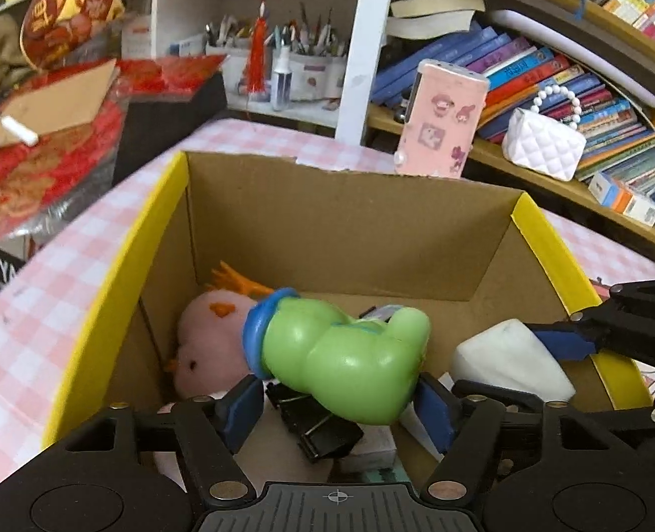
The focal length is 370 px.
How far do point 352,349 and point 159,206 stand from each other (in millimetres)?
121

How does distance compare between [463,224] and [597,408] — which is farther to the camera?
[463,224]

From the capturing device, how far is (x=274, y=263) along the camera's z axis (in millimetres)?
266

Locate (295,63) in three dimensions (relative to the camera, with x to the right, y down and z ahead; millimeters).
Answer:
(-57, -355, 582)

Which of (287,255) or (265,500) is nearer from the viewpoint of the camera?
(265,500)

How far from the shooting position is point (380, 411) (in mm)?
115

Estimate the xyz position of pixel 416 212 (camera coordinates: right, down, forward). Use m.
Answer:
(0.059, -0.036, 0.243)

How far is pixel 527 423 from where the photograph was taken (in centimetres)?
8.1

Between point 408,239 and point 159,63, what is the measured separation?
0.563 meters

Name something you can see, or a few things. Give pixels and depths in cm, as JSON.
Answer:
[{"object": "cardboard box", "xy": [552, 252], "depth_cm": 19.7}, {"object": "green toy", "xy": [343, 362], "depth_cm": 11.7}]

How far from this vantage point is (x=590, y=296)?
16.2 cm

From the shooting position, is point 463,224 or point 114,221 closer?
point 463,224

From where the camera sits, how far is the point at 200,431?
0.078 metres

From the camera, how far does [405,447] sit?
7.98 inches

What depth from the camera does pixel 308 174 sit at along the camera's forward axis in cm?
22.4

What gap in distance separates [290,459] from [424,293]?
19.3 cm

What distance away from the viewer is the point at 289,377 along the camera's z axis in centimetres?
12.8

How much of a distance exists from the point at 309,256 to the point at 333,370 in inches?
5.99
